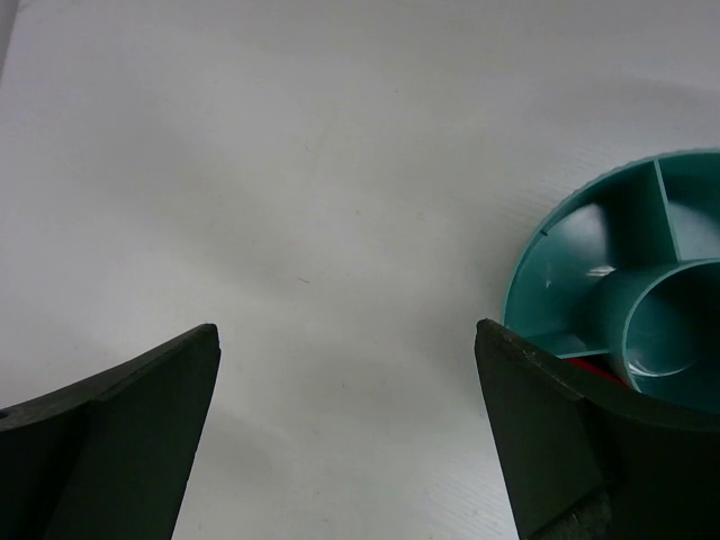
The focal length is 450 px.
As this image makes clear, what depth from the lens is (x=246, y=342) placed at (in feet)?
1.134

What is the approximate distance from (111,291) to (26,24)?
0.283 metres

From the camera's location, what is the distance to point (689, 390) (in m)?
0.209

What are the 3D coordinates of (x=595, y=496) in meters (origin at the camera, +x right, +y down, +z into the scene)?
(0.039, 0.037, 0.073)

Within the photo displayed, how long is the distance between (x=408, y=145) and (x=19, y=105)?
39.8cm

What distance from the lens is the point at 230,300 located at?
1.151 ft

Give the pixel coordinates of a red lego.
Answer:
(592, 367)

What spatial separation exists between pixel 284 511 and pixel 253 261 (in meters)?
0.192

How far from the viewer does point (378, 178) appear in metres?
0.311

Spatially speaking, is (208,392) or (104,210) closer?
(208,392)

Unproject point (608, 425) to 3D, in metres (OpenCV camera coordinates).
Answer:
(0.039, 0.024, 0.069)

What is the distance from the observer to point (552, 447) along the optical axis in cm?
8.9

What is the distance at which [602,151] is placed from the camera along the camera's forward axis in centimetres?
26.4

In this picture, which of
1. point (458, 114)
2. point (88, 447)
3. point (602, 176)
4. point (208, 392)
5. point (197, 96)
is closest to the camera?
point (88, 447)

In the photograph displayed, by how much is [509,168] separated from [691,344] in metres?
0.140

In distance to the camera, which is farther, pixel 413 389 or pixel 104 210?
pixel 104 210

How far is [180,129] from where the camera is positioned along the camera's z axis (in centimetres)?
36.7

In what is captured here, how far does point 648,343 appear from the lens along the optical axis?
0.742 ft
